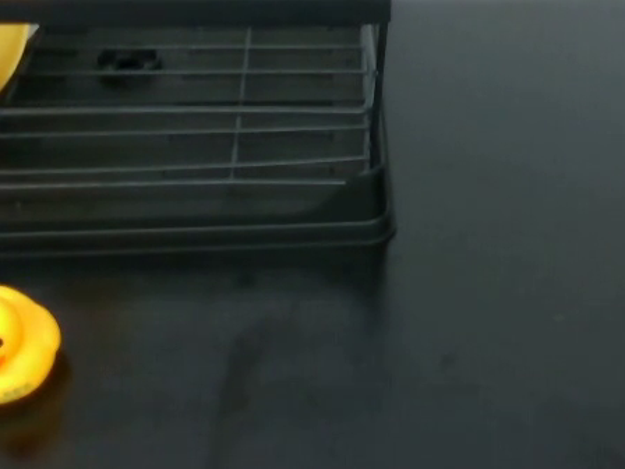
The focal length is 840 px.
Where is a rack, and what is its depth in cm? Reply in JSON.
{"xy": [191, 101], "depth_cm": 52.6}
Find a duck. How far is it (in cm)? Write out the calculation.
Position in the image: (11, 337)
Edge pixels: (12, 288), (12, 401)
Apparent size = 401 - 288 = 113 px
Real size ≈ 4.8 cm
Depth = focal length × real size / apparent size = 840 × 4.8 / 113 = 35.7 cm
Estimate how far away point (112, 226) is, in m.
0.427
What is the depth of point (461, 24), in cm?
63.1
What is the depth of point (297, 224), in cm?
43.9
